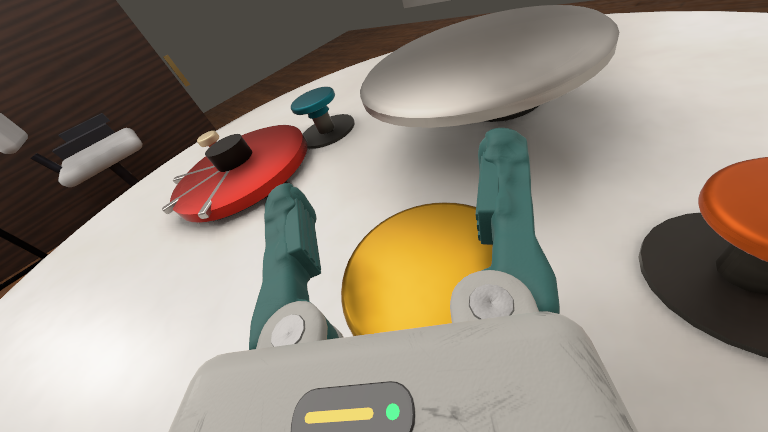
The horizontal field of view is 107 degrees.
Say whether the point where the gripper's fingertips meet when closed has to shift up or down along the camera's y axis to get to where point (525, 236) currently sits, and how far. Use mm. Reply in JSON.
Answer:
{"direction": "down", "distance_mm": 21}

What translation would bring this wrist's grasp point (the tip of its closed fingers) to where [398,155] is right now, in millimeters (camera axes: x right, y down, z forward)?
(16, -61, 243)

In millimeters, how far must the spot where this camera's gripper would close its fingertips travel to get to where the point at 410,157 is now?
241

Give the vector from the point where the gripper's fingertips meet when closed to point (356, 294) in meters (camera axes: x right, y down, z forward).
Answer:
(-0.013, 0.047, -0.010)

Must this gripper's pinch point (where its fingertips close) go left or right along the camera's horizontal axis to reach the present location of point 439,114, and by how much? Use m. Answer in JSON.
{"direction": "right", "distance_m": 0.043}

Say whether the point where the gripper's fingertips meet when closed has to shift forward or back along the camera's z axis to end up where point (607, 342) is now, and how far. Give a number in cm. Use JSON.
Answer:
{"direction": "forward", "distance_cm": 4.2}

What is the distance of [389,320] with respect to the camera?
0.101m

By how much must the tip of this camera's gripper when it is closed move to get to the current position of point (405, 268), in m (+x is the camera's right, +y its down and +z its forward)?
(0.006, 0.037, -0.008)

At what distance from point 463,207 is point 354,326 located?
68 millimetres

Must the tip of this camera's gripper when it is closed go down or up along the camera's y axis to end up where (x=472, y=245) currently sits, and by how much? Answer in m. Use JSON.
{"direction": "down", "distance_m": 0.028}

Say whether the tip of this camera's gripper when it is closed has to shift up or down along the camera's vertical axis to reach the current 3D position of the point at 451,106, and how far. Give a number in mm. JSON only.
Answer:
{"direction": "up", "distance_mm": 71}

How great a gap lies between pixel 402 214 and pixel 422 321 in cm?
5.4

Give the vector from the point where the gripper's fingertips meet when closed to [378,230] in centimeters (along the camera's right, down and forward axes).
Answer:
(-0.5, 2.3, 1.1)

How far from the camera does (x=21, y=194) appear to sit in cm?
210.5

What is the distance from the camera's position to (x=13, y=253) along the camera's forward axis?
2180 millimetres

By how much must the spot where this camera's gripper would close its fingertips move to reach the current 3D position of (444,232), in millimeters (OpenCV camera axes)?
(23, 23, -1)

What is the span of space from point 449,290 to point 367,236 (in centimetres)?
4.7

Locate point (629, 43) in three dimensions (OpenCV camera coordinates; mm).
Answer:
(332, -233, 387)

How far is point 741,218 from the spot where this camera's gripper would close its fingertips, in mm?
162

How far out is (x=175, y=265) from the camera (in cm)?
34.4
